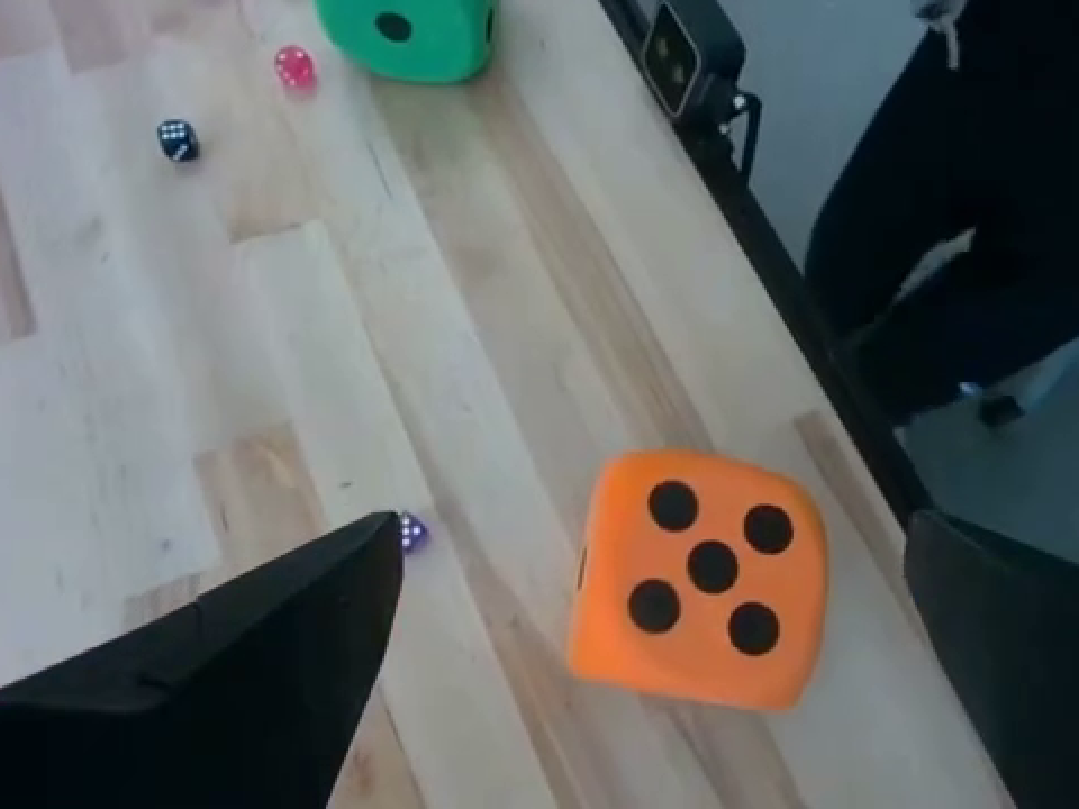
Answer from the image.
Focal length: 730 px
- If the fingers spread to 1.7 inches, is the orange die seen at column 700, row 614 narrow enough for them?
[A] Yes
[B] No
- B
- To get to the orange die seen at column 700, row 614 in this view, which way must the bright green die seen at column 419, row 41 slide, left or right?
[A] left
[B] right
- B
- Tell me: is the bright green die seen at column 419, row 41 closer to or farther from the camera than the orange die seen at column 700, row 614?
[A] farther
[B] closer
- A
- vertically in the picture, does the orange die seen at column 700, row 614 go down or up to reach the bright green die seen at column 419, row 41?
[A] down
[B] up
- B
